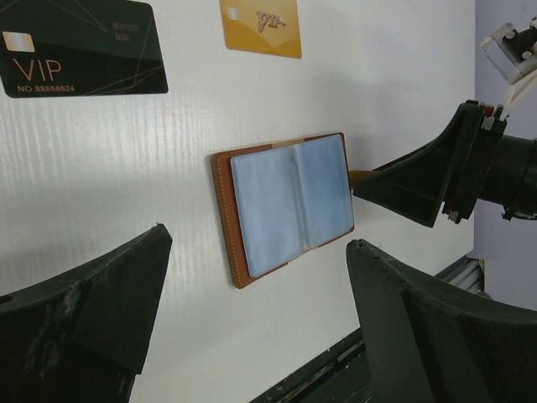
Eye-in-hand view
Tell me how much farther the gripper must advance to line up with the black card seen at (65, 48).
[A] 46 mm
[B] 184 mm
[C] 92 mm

[C]

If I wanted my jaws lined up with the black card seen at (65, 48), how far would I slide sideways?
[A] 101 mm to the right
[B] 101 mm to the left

[B]

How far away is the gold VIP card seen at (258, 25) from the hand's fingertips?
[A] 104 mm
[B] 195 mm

[B]

